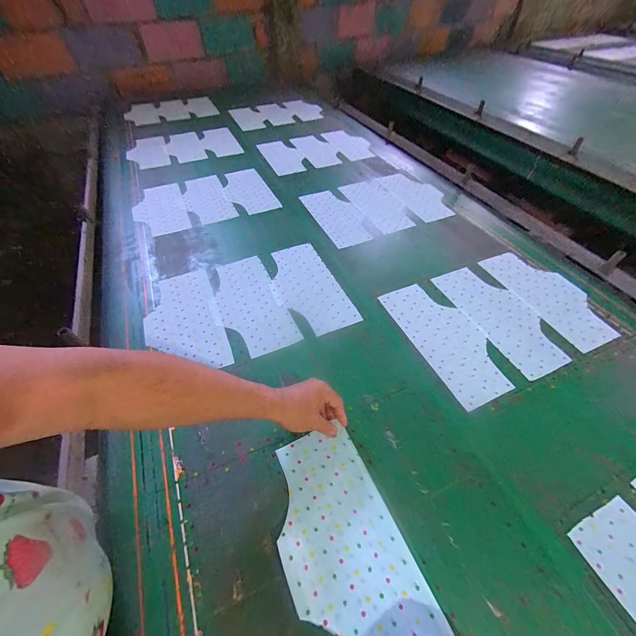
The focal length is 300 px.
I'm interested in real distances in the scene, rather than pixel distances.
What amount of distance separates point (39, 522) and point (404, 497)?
459mm

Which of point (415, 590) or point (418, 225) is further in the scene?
point (418, 225)

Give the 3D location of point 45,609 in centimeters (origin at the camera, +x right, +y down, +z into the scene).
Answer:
(-23.8, 25.5, 26.2)

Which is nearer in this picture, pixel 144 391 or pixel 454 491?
pixel 144 391

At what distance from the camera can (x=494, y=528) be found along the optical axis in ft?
1.474

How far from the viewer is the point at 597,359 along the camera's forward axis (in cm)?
64.1

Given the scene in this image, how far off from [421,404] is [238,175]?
1148 millimetres

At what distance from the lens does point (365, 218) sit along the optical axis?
1.007 m

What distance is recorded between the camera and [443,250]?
88.3cm

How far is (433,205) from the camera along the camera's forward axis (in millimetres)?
1058

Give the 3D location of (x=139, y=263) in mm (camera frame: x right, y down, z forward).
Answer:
(-511, -157, 855)

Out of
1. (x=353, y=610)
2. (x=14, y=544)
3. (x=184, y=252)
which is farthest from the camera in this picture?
(x=184, y=252)

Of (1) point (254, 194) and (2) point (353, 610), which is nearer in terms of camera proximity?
(2) point (353, 610)

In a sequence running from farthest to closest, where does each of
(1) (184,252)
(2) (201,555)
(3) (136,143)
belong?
(3) (136,143) → (1) (184,252) → (2) (201,555)

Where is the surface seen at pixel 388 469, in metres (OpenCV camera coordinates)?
(0.119, 0.253, 0.502)

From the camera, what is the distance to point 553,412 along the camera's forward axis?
56.4 centimetres

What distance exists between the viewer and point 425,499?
472 millimetres

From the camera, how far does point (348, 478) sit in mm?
491

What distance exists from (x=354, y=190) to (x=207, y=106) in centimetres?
157.7

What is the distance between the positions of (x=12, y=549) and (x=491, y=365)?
741 millimetres

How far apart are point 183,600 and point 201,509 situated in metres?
0.103

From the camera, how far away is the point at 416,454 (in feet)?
1.699

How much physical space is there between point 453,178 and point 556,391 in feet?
3.617
